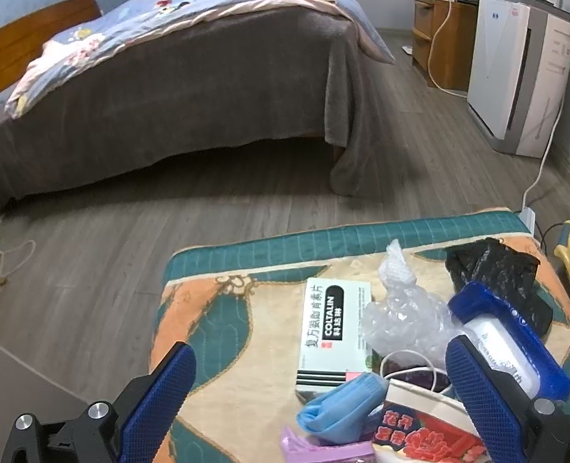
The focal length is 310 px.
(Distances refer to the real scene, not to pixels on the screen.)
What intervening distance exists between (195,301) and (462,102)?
147.8 cm

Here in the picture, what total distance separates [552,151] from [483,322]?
1109 millimetres

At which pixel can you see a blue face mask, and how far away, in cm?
(342, 403), 21.0 cm

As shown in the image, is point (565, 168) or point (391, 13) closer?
point (565, 168)

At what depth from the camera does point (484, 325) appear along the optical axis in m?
0.23

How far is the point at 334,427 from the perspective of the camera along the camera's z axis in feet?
0.67

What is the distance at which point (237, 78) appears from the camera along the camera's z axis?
27.70 inches

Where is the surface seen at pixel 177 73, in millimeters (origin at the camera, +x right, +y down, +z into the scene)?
(-291, -418, 715)

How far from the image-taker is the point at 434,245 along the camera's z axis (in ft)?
1.18

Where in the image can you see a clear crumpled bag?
[397,321]

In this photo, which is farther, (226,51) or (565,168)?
(565,168)

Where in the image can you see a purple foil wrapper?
[322, 462]

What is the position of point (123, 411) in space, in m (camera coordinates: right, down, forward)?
(-0.046, 0.047, 0.067)

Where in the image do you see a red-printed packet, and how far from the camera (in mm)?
[423, 438], 184 mm

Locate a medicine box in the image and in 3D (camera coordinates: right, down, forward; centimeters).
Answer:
[331,332], at (4.5, 9.9, 29.3)

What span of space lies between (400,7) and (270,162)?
268.9 centimetres

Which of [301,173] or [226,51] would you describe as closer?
[226,51]

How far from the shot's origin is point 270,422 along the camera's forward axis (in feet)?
0.83

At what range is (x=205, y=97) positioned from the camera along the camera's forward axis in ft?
2.45

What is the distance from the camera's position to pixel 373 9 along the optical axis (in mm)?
2427

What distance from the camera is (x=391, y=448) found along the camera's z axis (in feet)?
0.62

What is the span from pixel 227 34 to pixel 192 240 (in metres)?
0.53
